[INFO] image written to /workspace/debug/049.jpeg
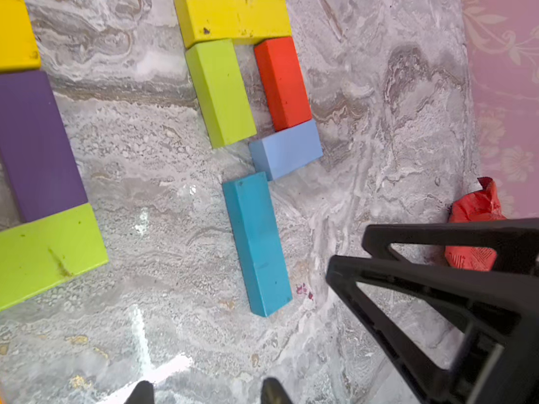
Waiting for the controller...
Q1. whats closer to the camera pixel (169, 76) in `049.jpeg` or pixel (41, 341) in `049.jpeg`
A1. Pixel (41, 341) in `049.jpeg`.

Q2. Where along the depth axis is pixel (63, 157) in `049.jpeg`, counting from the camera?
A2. 14.1 cm.

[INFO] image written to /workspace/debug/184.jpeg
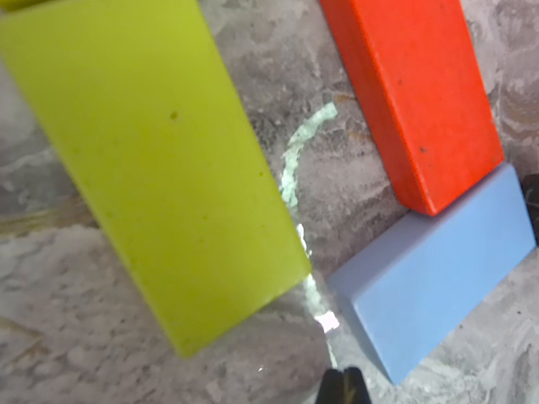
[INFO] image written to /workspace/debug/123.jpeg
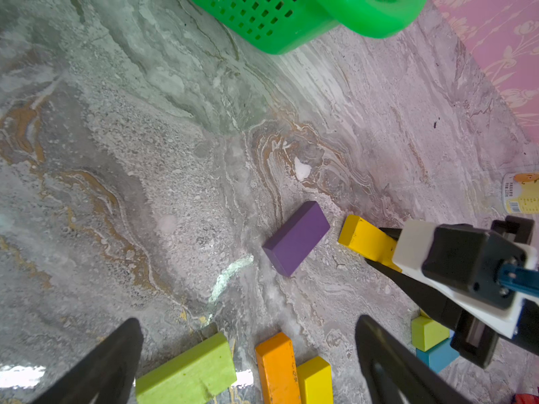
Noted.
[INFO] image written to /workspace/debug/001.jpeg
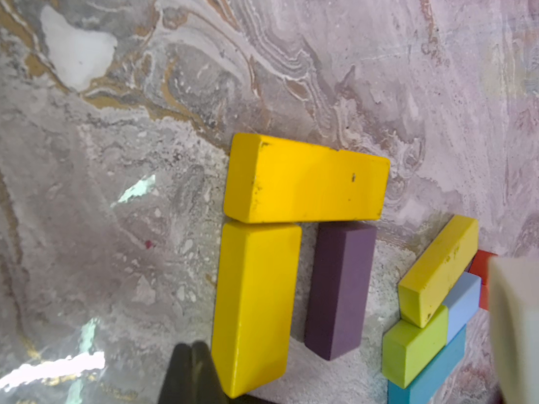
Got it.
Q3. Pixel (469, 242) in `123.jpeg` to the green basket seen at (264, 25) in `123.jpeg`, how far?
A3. 17.5 cm.

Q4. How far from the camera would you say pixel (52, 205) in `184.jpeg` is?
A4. 7.9 cm.

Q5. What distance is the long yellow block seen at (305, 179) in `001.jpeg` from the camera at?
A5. 13.6 cm.

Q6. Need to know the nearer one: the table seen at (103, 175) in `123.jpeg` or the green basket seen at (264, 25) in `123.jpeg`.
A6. The table.

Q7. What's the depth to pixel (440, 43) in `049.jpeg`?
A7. 47.9 cm.

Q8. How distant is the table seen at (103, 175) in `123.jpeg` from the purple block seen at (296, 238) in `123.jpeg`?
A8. 14.3 cm.

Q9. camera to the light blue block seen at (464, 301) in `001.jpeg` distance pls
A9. 30.0 cm.

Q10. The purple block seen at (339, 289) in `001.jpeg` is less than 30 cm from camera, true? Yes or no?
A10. Yes.

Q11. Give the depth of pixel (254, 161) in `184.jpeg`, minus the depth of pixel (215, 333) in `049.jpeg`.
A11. -14.3 cm.

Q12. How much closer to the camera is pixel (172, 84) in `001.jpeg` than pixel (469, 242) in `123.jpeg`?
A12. 3.3 cm.

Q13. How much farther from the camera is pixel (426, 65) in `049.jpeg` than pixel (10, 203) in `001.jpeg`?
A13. 37.6 cm.

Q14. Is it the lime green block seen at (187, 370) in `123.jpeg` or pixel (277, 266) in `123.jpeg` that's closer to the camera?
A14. The lime green block seen at (187, 370) in `123.jpeg`.

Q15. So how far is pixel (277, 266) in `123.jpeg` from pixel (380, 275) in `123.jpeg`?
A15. 15.0 cm.

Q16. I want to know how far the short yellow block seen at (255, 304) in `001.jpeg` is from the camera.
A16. 13.0 cm.

